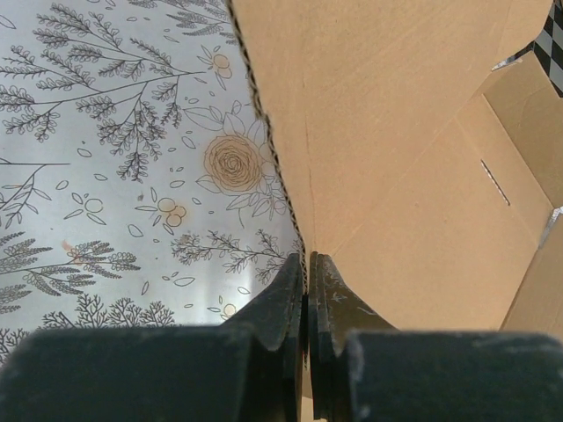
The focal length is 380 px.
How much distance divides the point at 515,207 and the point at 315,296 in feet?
1.219

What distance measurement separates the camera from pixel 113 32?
0.234 m

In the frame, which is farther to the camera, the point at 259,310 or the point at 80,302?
the point at 80,302

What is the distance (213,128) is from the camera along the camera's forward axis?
24.9 cm

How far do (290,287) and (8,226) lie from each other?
16.0 cm

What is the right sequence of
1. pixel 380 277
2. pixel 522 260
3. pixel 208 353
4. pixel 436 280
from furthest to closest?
pixel 522 260, pixel 436 280, pixel 380 277, pixel 208 353

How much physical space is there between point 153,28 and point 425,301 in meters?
0.275

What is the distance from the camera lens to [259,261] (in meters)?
0.243

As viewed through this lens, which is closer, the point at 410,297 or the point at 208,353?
the point at 208,353

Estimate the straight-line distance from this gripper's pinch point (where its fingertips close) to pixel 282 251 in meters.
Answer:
0.104

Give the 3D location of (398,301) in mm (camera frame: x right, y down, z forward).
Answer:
(89, 70, 281)

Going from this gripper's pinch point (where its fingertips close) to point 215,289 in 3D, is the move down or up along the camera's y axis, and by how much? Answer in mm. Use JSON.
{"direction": "down", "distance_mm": 26}

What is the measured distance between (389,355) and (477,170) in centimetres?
38.2

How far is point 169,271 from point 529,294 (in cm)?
33.6

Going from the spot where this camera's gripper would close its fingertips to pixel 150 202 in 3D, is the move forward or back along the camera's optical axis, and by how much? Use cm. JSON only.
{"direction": "forward", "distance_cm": 7.4}

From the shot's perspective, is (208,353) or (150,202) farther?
(150,202)

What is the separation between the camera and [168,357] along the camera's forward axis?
1.28 inches

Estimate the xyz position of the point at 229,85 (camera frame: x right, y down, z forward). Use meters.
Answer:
(-0.034, -0.085, 0.260)

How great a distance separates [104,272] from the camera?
0.672 ft

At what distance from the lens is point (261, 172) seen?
25.7 cm

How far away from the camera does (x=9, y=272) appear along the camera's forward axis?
0.618 ft

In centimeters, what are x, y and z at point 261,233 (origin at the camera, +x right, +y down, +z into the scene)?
(-1.2, 1.5, 24.8)

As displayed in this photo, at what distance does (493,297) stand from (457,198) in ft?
0.326

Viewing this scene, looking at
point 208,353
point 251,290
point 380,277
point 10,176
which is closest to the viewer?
point 208,353

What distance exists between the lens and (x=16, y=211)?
0.639 feet

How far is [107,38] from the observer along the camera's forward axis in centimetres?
23.2

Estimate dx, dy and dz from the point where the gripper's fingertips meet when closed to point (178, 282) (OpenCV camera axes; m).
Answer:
(-0.070, 0.020, 0.071)
